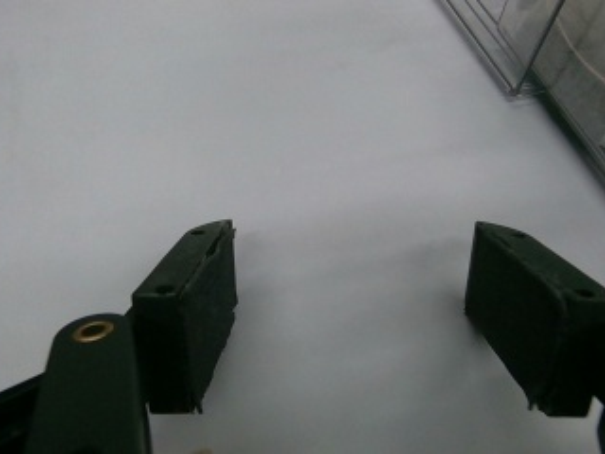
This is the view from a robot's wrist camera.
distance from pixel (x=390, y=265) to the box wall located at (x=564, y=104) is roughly 8 cm
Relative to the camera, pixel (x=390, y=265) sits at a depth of 11 cm.
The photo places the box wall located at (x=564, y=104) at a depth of 13 cm.
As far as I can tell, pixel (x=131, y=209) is 13 cm from the camera.
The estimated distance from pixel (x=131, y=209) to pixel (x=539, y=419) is 12 cm.
